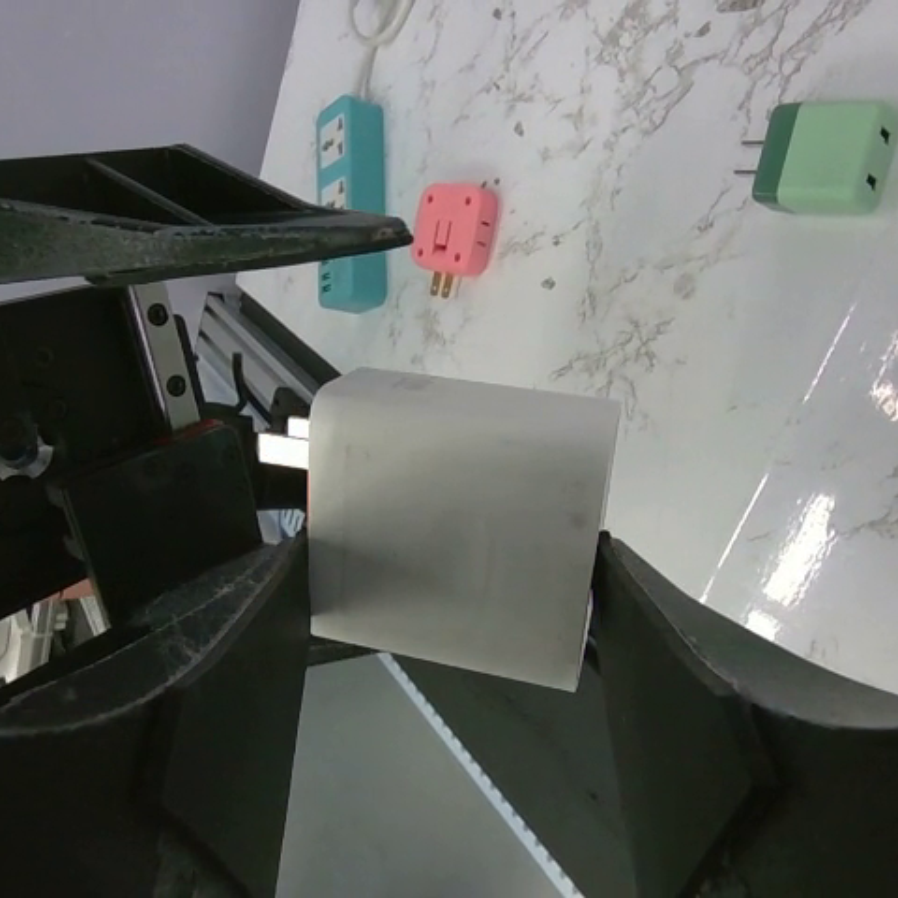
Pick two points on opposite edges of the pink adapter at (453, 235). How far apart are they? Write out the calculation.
Actual size ~ 7.4 cm
Opposite edges: (445, 296), (461, 183)
Size in pixels = sqrt((461 - 445)**2 + (296 - 183)**2) = 114 px
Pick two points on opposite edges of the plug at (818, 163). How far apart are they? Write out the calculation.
Actual size ~ 4.4 cm
Opposite edges: (818, 101), (818, 214)
Size in pixels = 214 - 101 = 113 px
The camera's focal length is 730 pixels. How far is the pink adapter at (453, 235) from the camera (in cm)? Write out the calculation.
Depth = focal length * actual size / size in pixels = 730 * 7.4 / 114 = 47.4 cm
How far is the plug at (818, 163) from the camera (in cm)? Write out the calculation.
Depth = focal length * actual size / size in pixels = 730 * 4.4 / 113 = 28.4 cm
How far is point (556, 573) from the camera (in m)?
0.131
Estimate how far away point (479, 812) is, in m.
0.468
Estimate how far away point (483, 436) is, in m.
0.128
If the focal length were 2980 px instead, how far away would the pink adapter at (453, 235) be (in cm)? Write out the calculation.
Depth = focal length * actual size / size in pixels = 2980 * 7.4 / 114 = 193.4 cm
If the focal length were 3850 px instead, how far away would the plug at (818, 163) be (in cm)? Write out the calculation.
Depth = focal length * actual size / size in pixels = 3850 * 4.4 / 113 = 149.9 cm
